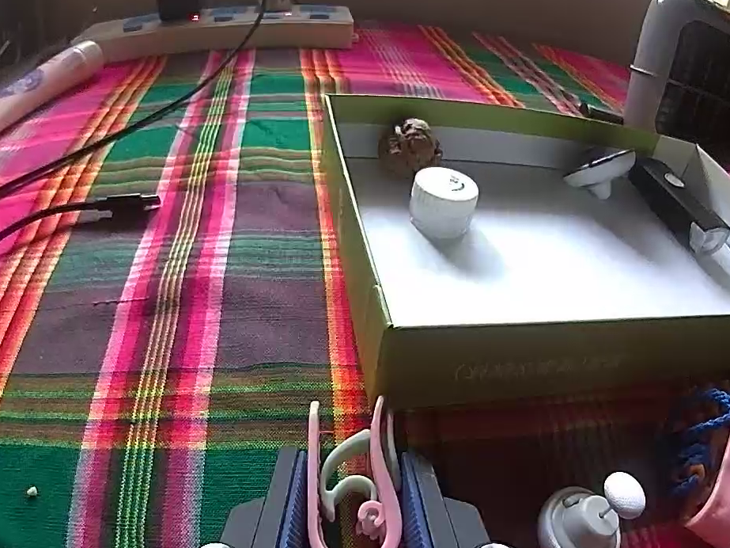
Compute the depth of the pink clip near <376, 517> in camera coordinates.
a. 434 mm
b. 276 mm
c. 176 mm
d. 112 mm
d
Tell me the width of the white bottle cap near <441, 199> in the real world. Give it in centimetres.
2.6 cm.
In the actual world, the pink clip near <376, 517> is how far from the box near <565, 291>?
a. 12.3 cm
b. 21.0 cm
a
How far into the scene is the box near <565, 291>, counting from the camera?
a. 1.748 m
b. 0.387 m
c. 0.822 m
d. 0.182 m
d
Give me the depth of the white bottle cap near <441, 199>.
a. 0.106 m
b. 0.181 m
b
